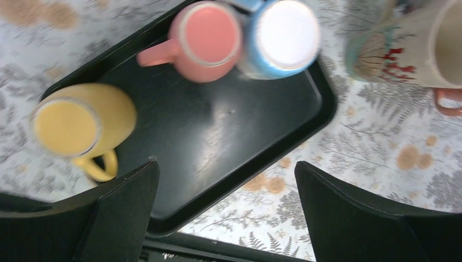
**Should a rope on the mug handle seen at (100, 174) be pulled rightwards to centre it in the frame?**
Yes.

**In a per-half count of items, which half's total, right or left, does the mug handle add to?**
Left.

